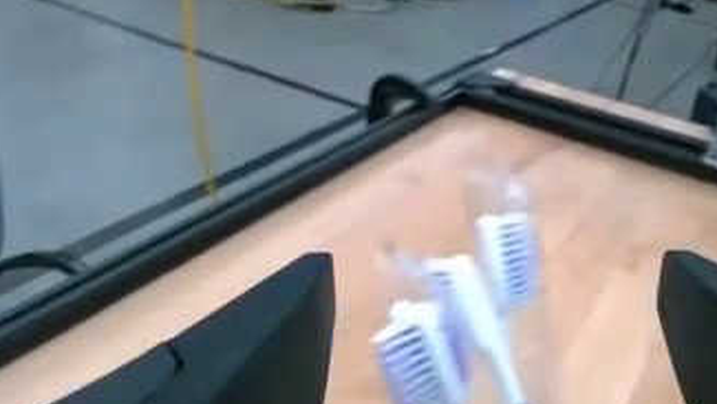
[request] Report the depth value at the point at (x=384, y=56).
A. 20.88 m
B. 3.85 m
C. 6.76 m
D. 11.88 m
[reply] B. 3.85 m
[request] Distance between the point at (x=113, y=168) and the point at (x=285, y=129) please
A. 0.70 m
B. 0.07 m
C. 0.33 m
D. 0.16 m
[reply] A. 0.70 m
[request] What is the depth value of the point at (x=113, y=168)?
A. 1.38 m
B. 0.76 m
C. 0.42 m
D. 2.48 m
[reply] D. 2.48 m
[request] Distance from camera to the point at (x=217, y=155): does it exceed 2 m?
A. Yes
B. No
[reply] A. Yes
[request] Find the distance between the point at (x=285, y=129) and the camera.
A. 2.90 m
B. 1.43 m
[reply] A. 2.90 m
